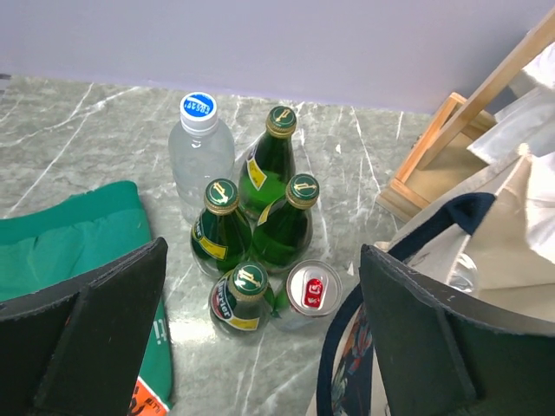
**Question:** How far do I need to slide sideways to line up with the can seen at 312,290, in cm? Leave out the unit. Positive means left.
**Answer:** -4

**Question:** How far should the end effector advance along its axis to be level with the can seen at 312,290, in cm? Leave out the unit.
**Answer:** 6

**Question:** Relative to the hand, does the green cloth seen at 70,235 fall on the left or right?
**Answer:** left

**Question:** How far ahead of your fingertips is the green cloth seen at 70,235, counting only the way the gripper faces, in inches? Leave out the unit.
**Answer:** 5

